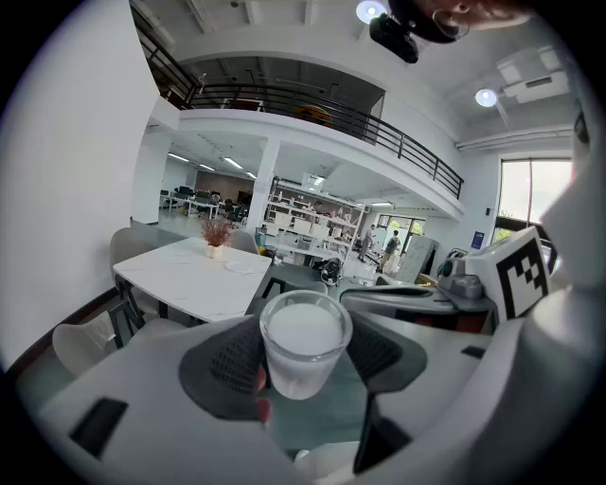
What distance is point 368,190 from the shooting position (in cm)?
469.3

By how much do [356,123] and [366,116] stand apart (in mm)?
289

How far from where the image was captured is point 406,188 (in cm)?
268.4

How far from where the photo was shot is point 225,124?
2.166m

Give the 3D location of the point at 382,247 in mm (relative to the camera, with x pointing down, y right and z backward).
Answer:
(239, 3385, -5743)

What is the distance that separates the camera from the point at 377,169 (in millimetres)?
2529

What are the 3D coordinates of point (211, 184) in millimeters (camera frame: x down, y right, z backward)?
(-2645, -4199, -5595)

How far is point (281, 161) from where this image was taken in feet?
13.623

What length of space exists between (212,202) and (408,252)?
7918mm

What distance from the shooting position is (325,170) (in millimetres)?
4088

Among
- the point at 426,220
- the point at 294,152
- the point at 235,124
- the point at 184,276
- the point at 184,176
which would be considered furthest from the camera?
the point at 184,176

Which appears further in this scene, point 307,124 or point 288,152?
point 288,152

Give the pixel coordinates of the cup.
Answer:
(304, 340)

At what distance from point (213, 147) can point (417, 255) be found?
295.56 inches

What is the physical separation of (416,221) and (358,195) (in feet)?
8.662

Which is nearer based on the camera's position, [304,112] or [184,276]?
[184,276]

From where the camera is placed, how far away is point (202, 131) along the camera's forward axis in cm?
222.8

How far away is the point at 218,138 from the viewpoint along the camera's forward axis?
3107 millimetres
